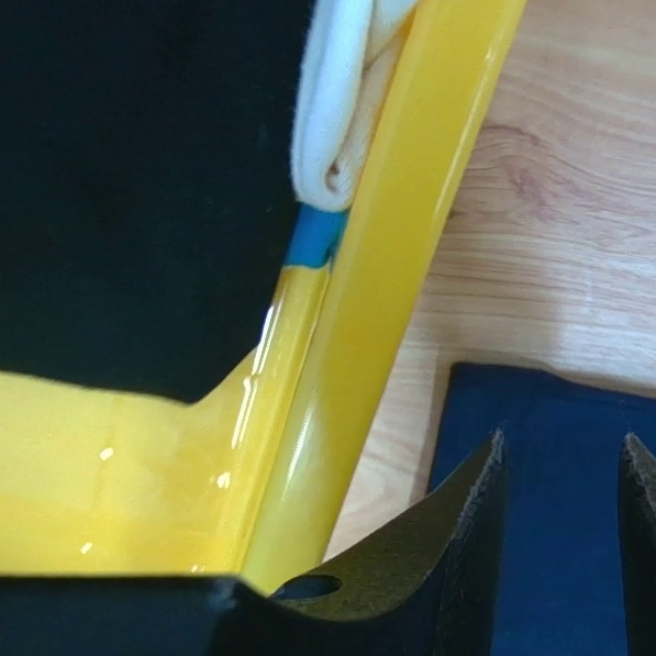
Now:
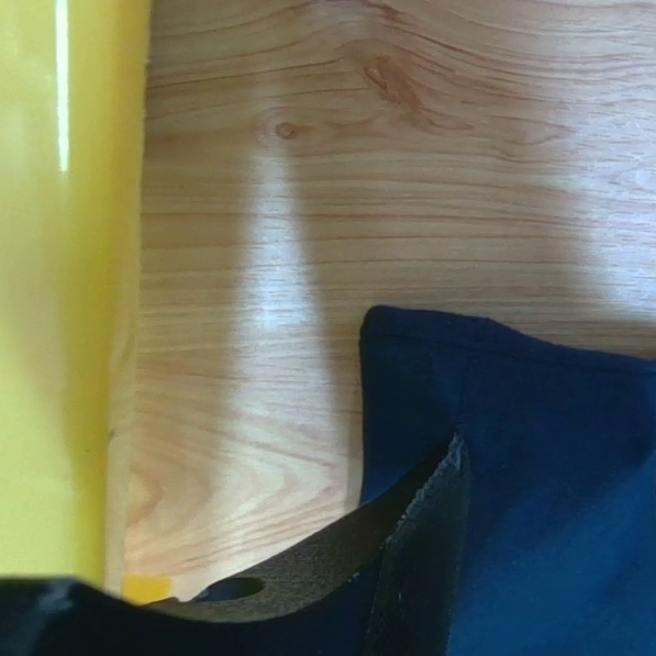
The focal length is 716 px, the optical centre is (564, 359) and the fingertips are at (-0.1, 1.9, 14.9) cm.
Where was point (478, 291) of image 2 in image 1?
[558, 345]
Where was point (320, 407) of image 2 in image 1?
[420, 426]
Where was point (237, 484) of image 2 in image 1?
[347, 488]
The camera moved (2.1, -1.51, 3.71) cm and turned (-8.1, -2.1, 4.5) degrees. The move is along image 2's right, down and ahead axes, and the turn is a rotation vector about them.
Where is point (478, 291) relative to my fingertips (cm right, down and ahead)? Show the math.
In image 1: (558, 345)
Lens distortion: small
Without the rotation = (558, 345) rotated by (8.1, 2.1, -4.5) degrees = (579, 242)
Disparity in x = 579 - 478 = 101 px
Pixels from centre = 579 - 564 = 15 px
Depth = (focal length · move right - pixels from centre · move ahead) / disparity = (716 · 2.1 - 15 · 3.71) / 101 = (1503.6 - 55.65) / 101 = 1447.95 / 101 = 14.3 cm
Right of the camera = (x - centre x) · depth / focal length = (478 - 564) · 14.3 / 716 = -1.7 cm
Down from the camera = (y - centre y) · depth / focal length = (291 - 359) · 14.3 / 716 = -1.4 cm
Offset = (right, down, depth) - fingertips = (-1.7, -1.4, 14.3) - (-0.1, 1.9, 14.9) = (-1.6, -3.3, -0.6) cm
Would the fingertips close on that exact spot? no
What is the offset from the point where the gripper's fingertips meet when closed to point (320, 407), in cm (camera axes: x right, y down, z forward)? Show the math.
In image 1: (420, 426)
Lens distortion: small
Without the rotation = (420, 426) rotated by (8.1, 2.1, -4.5) degrees = (449, 334)
Disparity in x = 449 - 320 = 129 px
Pixels from centre = 449 - 564 = -115 px
Depth = (focal length · move right - pixels from centre · move ahead) / disparity = (716 · 2.1 - (-115) · 3.71) / 129 = (1503.6 - (-426.65)) / 129 = 1930.25 / 129 = 15.0 cm
Right of the camera = (x - centre x) · depth / focal length = (320 - 564) · 15.0 / 716 = -5.1 cm
Down from the camera = (y - centre y) · depth / focal length = (407 - 359) · 15.0 / 716 = 1.0 cm
Offset = (right, down, depth) - fingertips = (-5.1, 1.0, 15.0) - (-0.1, 1.9, 14.9) = (-5.0, -0.9, 0.1) cm
Would the fingertips close on that exact spot? no
